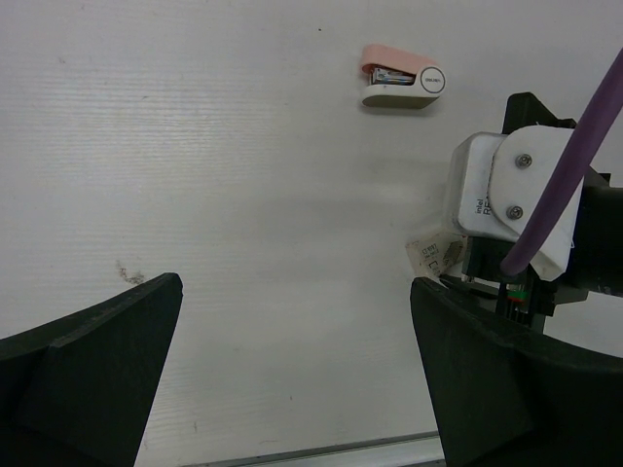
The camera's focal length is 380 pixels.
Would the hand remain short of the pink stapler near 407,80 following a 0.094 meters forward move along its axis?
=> Yes.
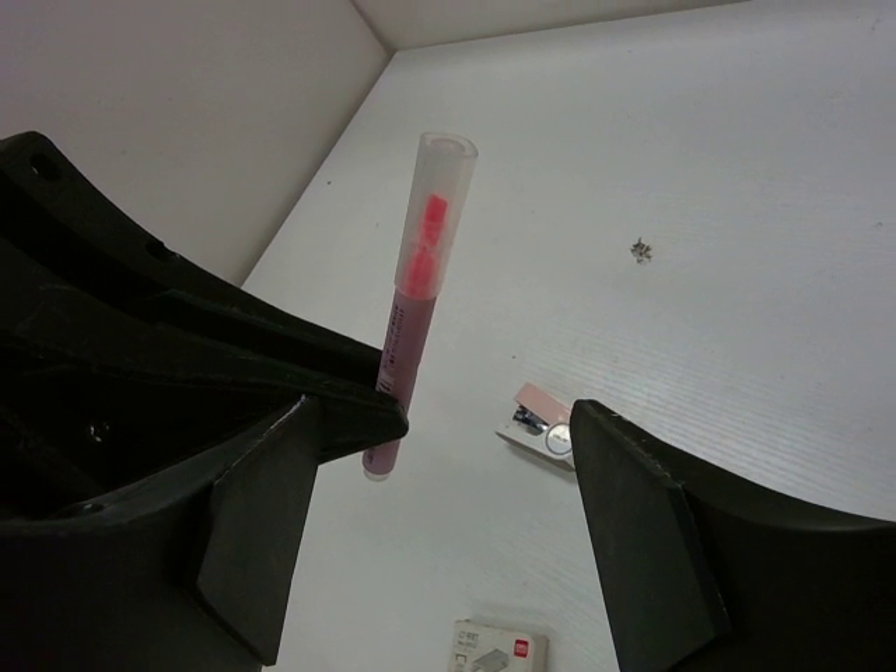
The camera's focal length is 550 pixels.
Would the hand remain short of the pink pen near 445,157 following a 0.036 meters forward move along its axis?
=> No.
